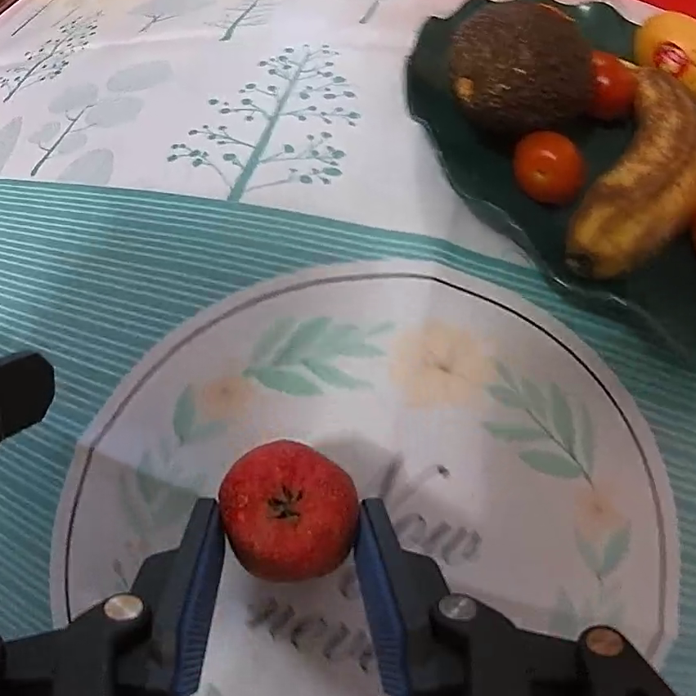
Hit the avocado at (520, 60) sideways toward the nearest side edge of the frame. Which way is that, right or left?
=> Right.
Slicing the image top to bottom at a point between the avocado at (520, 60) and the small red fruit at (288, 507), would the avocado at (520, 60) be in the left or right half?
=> Right.
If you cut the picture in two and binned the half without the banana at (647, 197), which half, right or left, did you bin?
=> Left.
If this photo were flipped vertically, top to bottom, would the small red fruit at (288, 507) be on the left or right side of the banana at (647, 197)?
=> Left.
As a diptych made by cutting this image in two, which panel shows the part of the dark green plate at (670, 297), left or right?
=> Right.
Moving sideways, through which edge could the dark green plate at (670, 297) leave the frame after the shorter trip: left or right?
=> Right.
